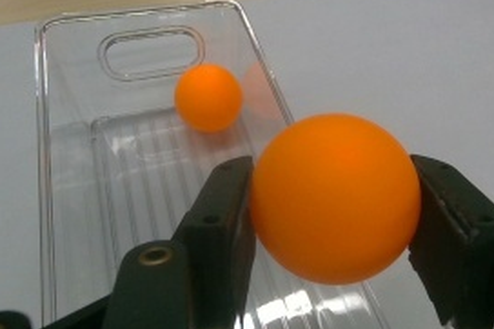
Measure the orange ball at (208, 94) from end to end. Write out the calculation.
Real size ≈ 3.9 cm
Opposite edges: (208, 64), (208, 131)
Size in the image = 131 - 64 = 67 px
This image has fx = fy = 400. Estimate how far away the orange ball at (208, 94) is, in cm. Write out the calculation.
Distance = focal length × real size / size in the image = 400 × 3.9 / 67 = 23.3 cm
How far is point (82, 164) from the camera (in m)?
0.230
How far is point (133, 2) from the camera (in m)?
0.354
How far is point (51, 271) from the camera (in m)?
0.131
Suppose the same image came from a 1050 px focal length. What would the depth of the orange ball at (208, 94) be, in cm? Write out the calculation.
Distance = focal length × real size / size in the image = 1050 × 3.9 / 67 = 61.1 cm
